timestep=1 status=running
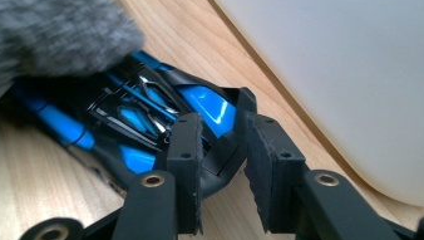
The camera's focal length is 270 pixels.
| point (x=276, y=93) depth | 173 millimeters. |
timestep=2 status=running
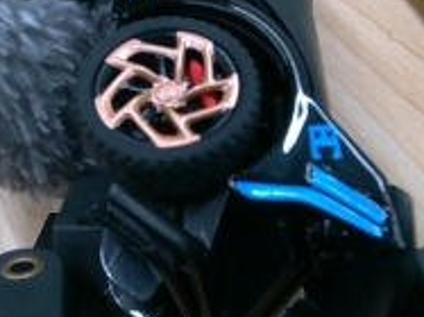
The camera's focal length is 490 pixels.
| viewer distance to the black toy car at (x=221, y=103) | 69 millimeters. |
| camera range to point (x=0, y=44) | 71 millimeters. |
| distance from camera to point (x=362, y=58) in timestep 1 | 129 millimeters. |
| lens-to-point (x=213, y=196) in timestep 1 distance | 134 millimeters. |
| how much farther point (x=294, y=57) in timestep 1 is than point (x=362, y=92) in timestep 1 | 29 millimeters. |
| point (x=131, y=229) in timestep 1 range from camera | 53 millimeters. |
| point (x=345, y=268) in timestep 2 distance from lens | 68 millimeters. |
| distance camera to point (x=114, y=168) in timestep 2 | 66 millimeters. |
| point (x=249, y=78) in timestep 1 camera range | 177 millimeters. |
